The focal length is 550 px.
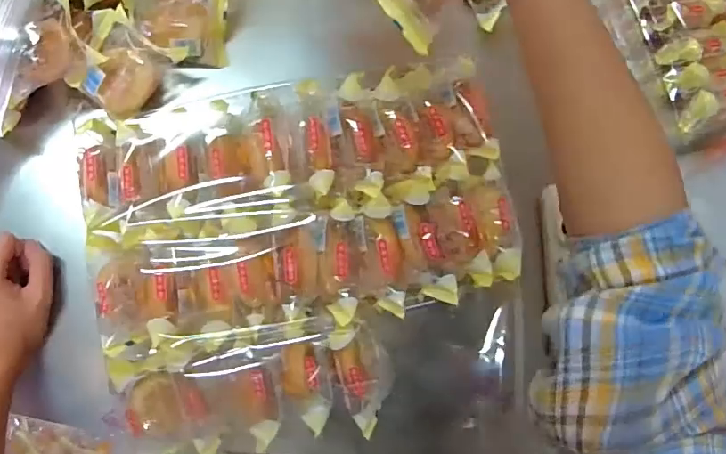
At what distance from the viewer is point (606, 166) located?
273 mm

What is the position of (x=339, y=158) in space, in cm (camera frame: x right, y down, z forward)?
(-1.7, -5.2, 41.8)

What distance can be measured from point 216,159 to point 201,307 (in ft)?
0.368

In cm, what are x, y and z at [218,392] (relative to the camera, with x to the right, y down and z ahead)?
(-10.8, 12.9, 40.0)

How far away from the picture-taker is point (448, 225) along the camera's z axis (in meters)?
0.427

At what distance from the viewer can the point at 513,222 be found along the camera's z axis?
435 mm

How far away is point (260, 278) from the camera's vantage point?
0.397 meters

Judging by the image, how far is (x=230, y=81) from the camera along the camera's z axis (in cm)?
48.8

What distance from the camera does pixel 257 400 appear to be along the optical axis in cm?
39.5

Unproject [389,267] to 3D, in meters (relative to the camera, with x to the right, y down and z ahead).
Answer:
(0.020, 0.030, 0.417)

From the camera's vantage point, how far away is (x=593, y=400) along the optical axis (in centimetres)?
26.1

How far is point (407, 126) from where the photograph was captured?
431 mm

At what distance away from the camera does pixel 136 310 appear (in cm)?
38.6
